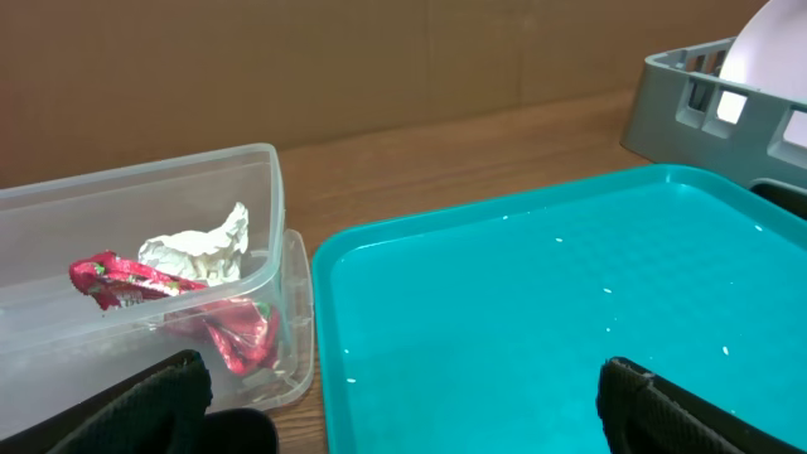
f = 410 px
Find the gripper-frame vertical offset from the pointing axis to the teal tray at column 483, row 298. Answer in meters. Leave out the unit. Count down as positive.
0.121
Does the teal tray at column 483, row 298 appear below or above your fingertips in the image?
above
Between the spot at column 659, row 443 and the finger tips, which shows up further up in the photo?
the finger tips
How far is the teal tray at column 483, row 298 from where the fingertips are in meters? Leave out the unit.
0.239
